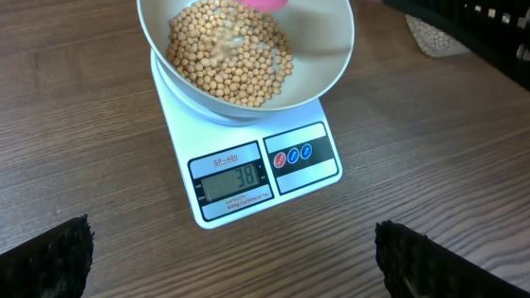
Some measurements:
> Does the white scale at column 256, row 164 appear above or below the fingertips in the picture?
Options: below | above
above
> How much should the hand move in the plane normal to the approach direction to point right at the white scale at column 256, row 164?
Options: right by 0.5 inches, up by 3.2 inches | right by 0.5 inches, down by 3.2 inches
right by 0.5 inches, down by 3.2 inches
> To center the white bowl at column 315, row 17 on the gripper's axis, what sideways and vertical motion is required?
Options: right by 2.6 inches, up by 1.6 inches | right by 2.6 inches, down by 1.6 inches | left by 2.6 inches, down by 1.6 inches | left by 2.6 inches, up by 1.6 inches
right by 2.6 inches, up by 1.6 inches
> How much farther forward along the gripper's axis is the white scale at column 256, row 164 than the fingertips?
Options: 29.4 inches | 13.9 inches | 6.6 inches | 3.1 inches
6.6 inches
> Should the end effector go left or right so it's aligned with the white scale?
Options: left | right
right
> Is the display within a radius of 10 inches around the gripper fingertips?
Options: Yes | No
Yes
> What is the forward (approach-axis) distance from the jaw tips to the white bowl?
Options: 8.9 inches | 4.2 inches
8.9 inches
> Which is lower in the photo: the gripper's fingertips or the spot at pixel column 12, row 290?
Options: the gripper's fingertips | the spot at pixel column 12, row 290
the spot at pixel column 12, row 290
